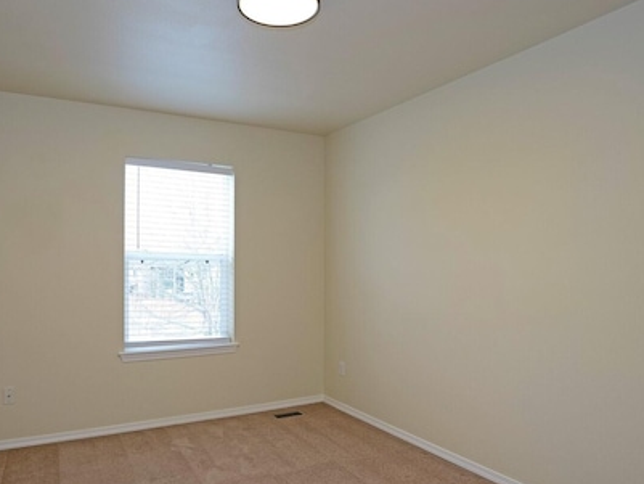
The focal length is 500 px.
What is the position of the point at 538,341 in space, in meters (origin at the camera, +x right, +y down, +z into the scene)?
(1.19, 0.56, 2.84)

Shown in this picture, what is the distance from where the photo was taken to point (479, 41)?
9.31 feet

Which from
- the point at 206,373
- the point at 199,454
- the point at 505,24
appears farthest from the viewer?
the point at 206,373

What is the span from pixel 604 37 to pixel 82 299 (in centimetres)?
363

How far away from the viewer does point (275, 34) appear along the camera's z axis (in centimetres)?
269

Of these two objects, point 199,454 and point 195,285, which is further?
point 195,285

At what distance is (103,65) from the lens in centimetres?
302

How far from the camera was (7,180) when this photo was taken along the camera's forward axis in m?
3.40

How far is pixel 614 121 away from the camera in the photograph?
8.35 feet

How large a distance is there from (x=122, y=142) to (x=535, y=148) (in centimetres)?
291

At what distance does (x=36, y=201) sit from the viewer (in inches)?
138

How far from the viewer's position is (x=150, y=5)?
2361 millimetres

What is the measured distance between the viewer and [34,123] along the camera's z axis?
352 centimetres

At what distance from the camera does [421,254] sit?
3.64m

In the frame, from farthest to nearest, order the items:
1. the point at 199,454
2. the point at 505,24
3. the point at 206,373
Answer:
the point at 206,373
the point at 199,454
the point at 505,24

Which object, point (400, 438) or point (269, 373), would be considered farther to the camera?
point (269, 373)

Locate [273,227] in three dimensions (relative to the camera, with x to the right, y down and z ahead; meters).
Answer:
(-0.44, -0.12, 4.47)

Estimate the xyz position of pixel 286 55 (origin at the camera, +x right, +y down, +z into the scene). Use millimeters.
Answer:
(-214, -1076, 2944)

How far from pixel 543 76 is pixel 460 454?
2336mm

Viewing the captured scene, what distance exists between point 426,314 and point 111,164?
2.62m

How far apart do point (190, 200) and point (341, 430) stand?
2.22 meters

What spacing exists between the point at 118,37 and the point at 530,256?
2.57m
